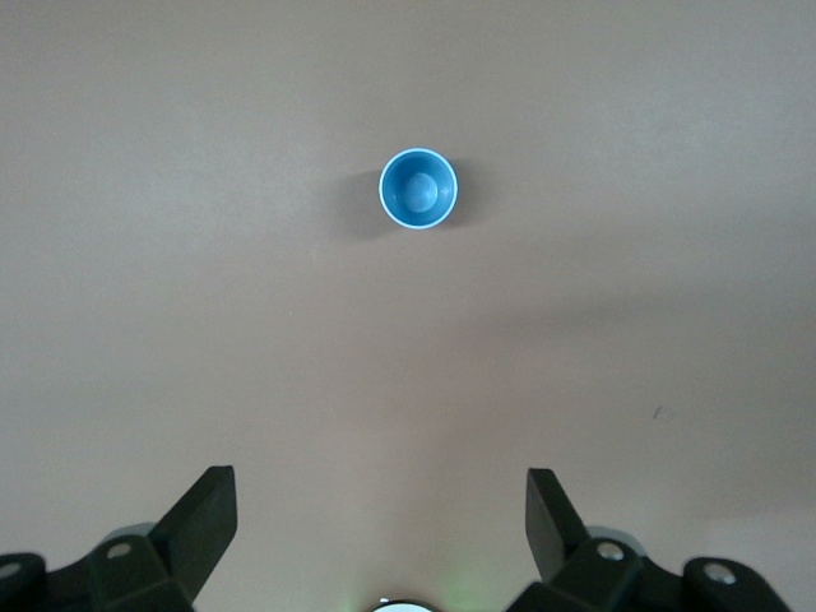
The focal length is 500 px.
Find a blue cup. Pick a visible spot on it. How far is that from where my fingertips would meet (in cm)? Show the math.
Where the fingertips would meet: pixel (380, 498), depth ≈ 16.4 cm
Blue cup: pixel (417, 181), depth ≈ 57.2 cm
Forward = object depth - fingertip depth = 57.2 - 16.4 = 40.8 cm
Right of the fingertips ≈ 1.7 cm
Down from the fingertips ≈ -21.3 cm
Distance = √(forward² + right² + down²) = √(40.8² + 1.7² + (-21.3)²) = 46.1 cm
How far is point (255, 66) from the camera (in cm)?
56.5
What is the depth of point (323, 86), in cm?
57.0
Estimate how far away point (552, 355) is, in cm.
63.8
